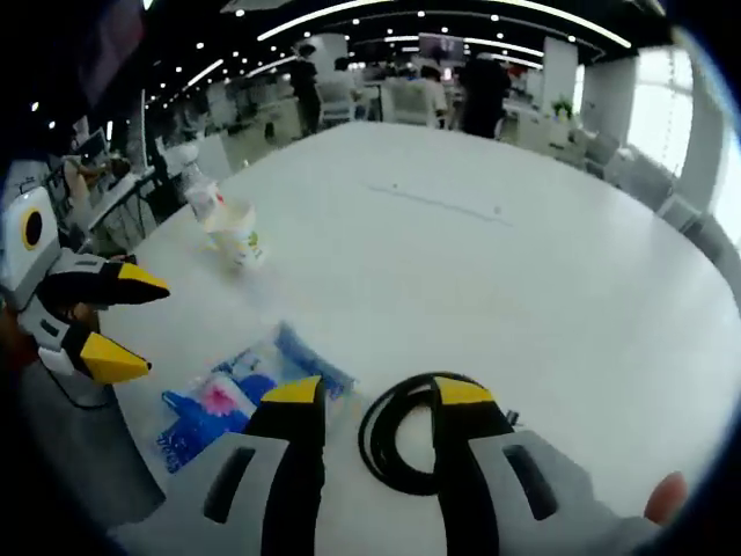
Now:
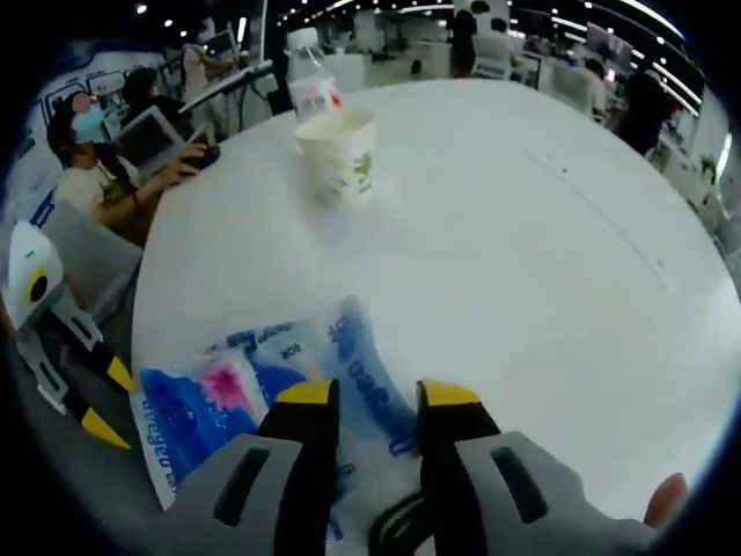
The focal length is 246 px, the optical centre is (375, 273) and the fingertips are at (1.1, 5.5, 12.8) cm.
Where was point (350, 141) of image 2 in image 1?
[240, 226]
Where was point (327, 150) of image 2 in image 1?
[227, 236]
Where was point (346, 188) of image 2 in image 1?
[246, 258]
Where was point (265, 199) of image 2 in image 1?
[192, 284]
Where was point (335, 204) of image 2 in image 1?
[242, 271]
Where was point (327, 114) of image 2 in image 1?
[216, 209]
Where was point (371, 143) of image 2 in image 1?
[253, 222]
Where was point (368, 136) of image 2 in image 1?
[251, 218]
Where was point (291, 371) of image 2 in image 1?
[263, 377]
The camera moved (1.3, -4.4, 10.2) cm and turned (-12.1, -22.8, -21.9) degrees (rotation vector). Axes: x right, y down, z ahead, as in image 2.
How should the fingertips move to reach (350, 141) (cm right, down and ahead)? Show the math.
In image 1: (240, 226)
Lens distortion: too large to triangulate
Depth ≈ 17.6 cm
Right of the camera ≈ -2.0 cm
Down from the camera ≈ -10.6 cm
Offset = (right, down, depth) - fingertips = (-2.0, -10.6, 17.6) - (1.1, 5.5, 12.8) = (-3.1, -16.1, 4.8) cm
Between the fingers? no
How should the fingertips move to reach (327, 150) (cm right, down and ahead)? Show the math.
In image 1: (227, 236)
Lens distortion: too large to triangulate
Depth ≈ 17.7 cm
Right of the camera ≈ -3.9 cm
Down from the camera ≈ -9.9 cm
Offset = (right, down, depth) - fingertips = (-3.9, -9.9, 17.7) - (1.1, 5.5, 12.8) = (-5.0, -15.4, 4.9) cm
Between the fingers? no
